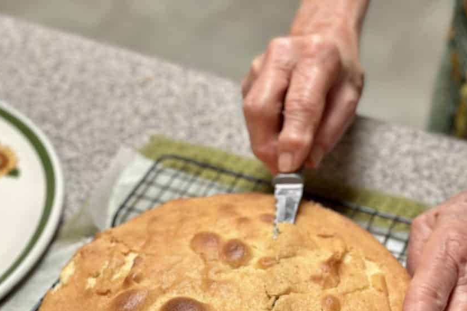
With the gripper opened to 4.3 centimetres, will the knife seen at (x=287, y=197) fit between the fingers? True or false? true
